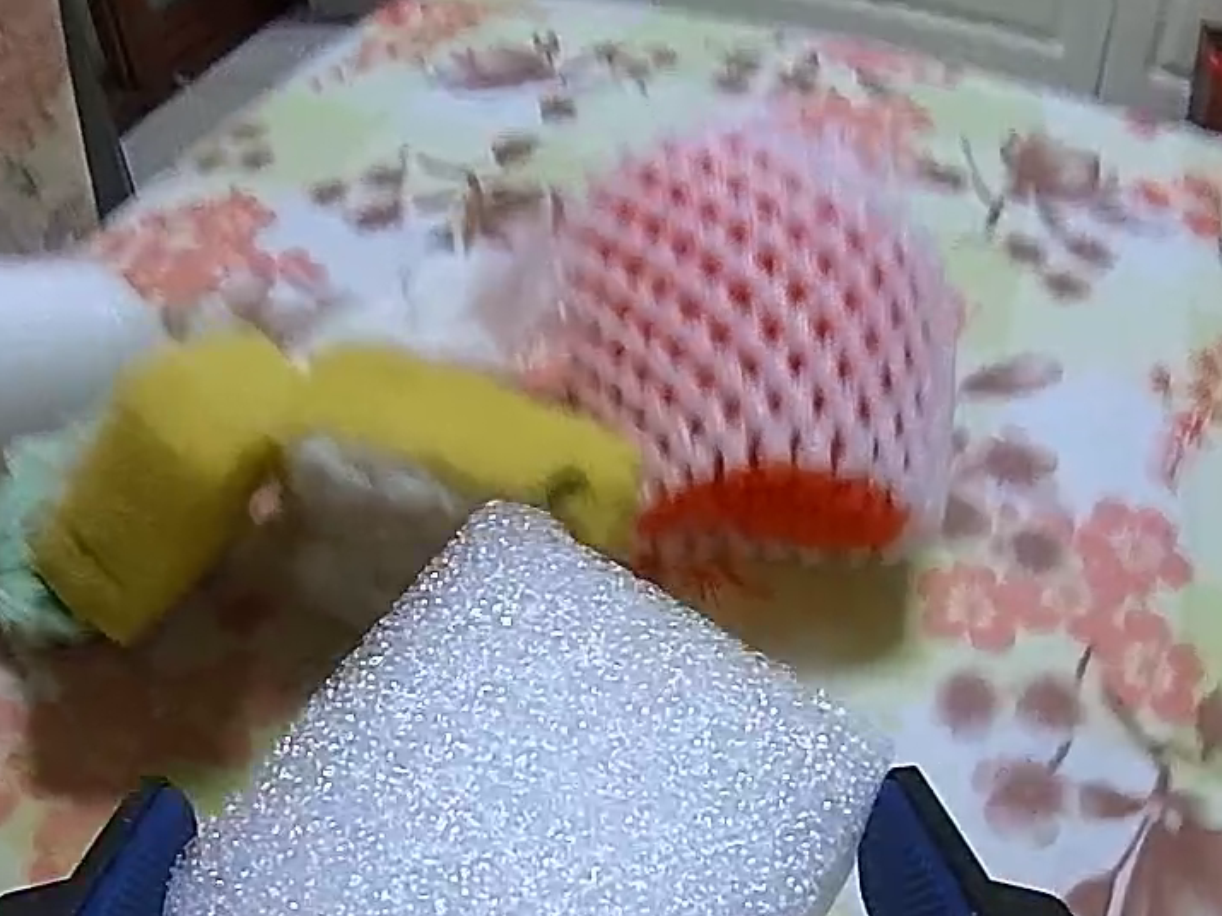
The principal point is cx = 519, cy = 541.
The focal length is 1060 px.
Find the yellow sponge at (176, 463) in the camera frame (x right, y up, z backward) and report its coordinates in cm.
(-6.0, 1.0, -17.1)
